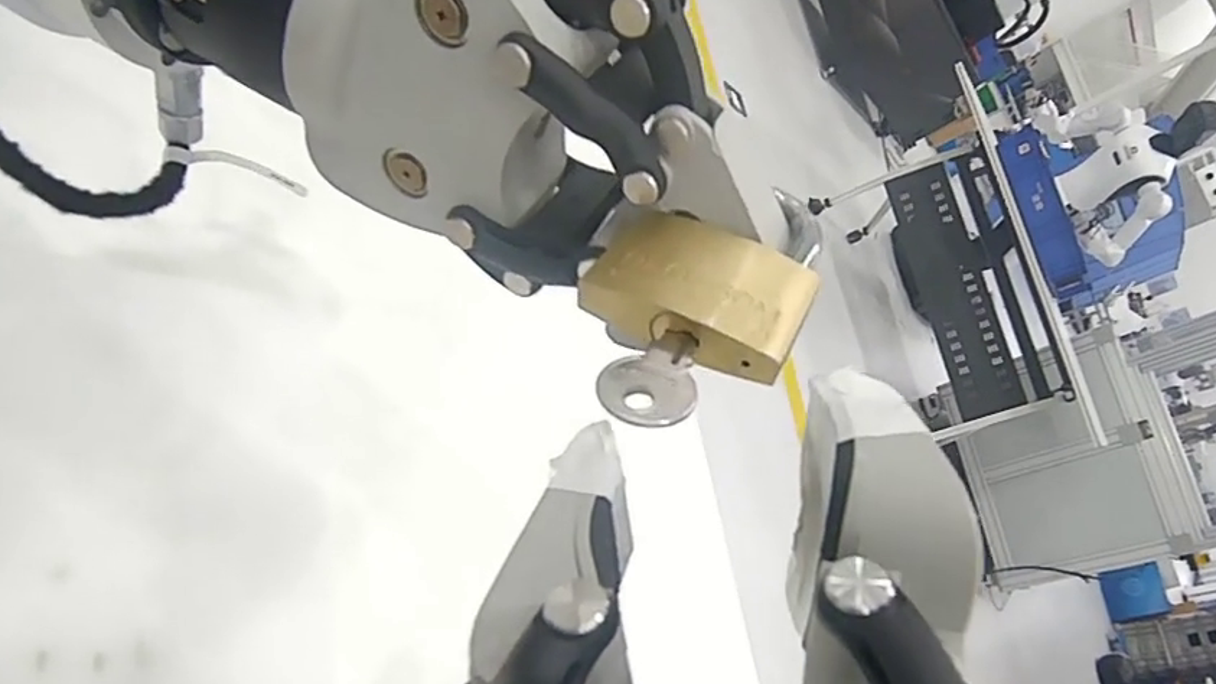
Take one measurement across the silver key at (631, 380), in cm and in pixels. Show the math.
Actual size ~ 2.2 cm
Opposite edges: (596, 382), (692, 379)
Apparent size = sqrt((692 - 596)**2 + (382 - 379)**2) = 96 px
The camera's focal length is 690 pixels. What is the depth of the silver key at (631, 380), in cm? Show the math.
Depth = focal length * actual size / apparent size = 690 * 2.2 / 96 = 15.8 cm
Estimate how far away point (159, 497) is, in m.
0.260
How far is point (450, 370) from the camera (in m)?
0.387
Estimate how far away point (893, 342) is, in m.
3.243
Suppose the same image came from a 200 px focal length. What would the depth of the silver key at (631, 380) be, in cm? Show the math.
Depth = focal length * actual size / apparent size = 200 * 2.2 / 96 = 4.6 cm
